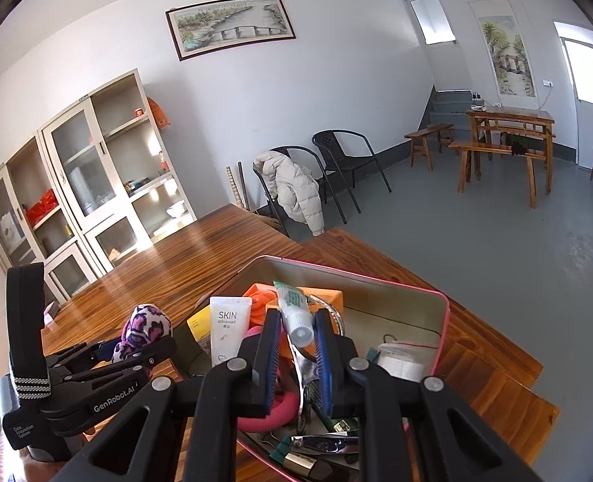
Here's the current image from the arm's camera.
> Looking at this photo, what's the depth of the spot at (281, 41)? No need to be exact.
1.92 metres.
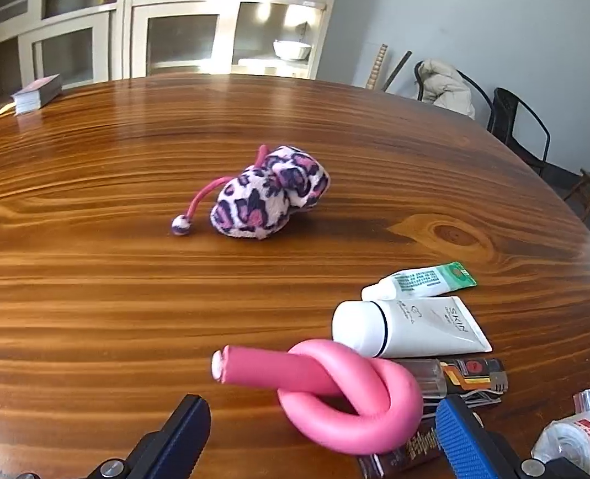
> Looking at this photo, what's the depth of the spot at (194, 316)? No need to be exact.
0.17 metres.
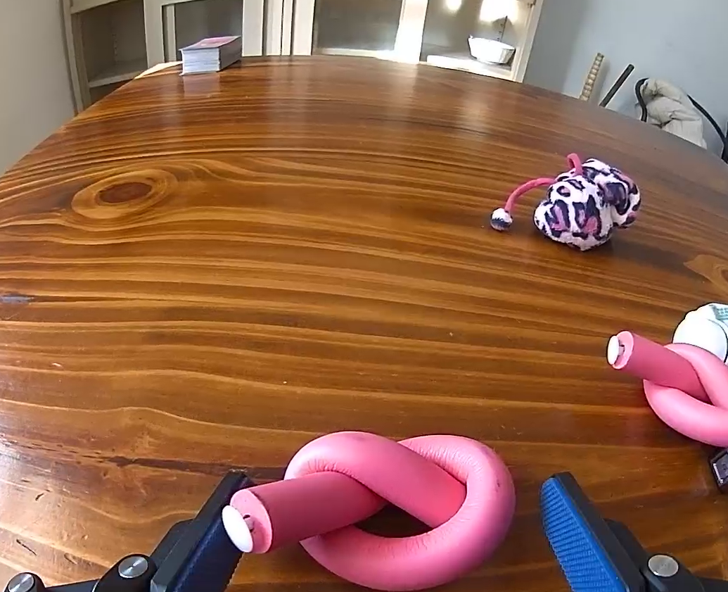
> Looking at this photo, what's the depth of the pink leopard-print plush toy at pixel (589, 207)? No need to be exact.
0.21 metres.
